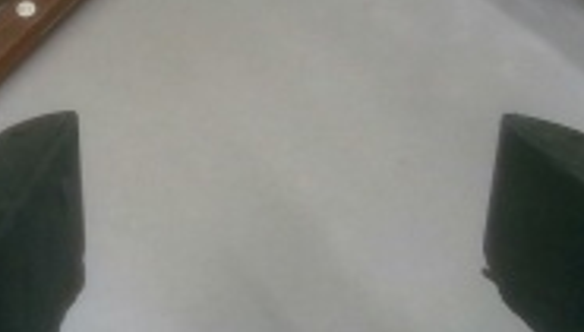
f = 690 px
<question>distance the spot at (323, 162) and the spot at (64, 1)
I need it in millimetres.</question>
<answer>approximately 97 mm</answer>
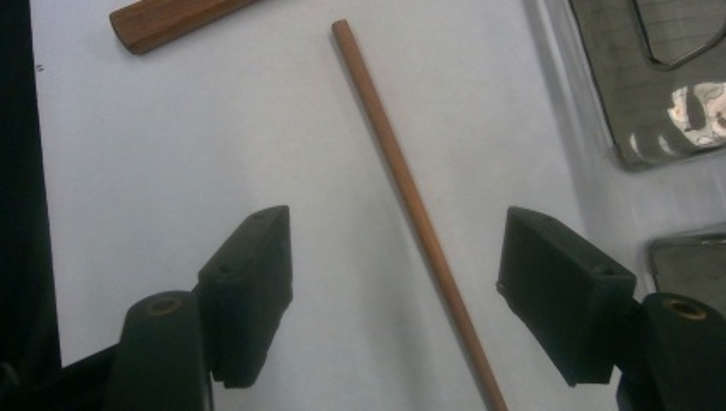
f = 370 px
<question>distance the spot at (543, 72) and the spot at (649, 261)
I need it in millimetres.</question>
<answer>approximately 98 mm</answer>
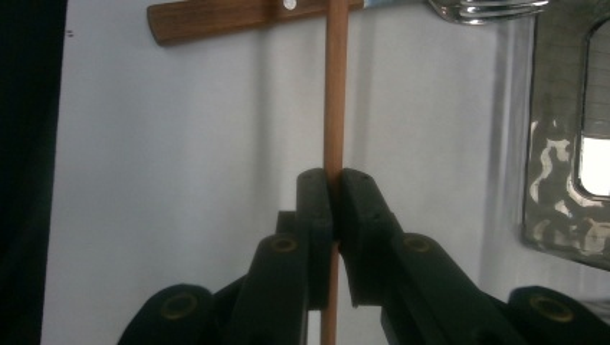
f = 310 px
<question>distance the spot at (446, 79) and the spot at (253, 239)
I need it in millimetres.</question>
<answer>approximately 134 mm</answer>
